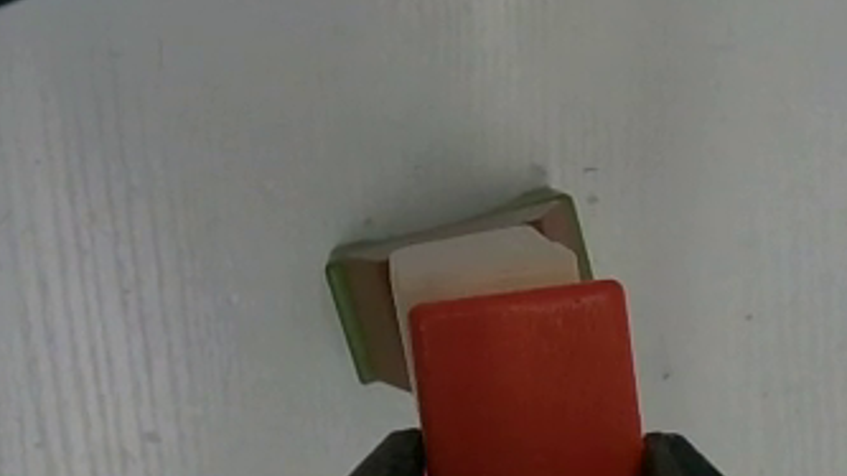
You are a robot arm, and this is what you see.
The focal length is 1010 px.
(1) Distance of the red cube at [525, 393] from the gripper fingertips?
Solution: 13mm
